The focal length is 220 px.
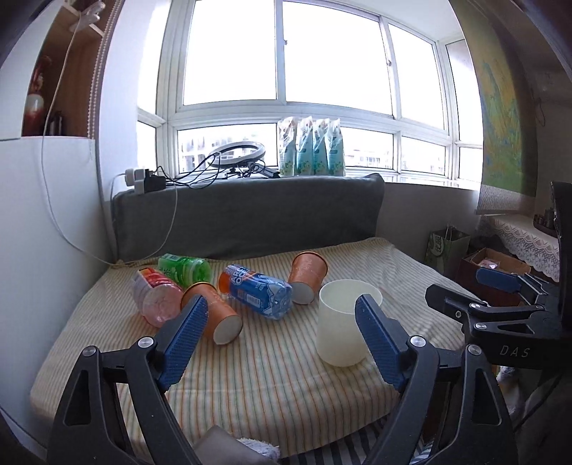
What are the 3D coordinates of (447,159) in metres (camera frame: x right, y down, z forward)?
(1.537, -0.722, 1.527)

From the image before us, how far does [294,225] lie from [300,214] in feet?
0.12

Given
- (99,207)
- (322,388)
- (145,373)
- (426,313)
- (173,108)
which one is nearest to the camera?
(145,373)

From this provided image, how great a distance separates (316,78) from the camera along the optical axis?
1190 millimetres

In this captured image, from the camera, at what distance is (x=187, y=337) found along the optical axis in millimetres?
87

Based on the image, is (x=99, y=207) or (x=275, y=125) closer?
(x=99, y=207)

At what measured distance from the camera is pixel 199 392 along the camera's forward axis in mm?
199

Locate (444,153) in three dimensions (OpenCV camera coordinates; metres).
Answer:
(1.510, -0.773, 1.522)

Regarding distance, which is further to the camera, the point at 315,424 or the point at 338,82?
the point at 338,82

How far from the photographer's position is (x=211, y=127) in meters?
1.19

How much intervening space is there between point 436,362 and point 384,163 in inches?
66.82

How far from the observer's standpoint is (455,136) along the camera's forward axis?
1.41 m

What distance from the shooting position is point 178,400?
0.18 metres

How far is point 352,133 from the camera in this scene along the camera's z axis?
135.9 centimetres

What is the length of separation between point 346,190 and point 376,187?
10.8 cm

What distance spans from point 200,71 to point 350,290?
1.48 metres

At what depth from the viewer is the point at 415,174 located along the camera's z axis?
1.50m
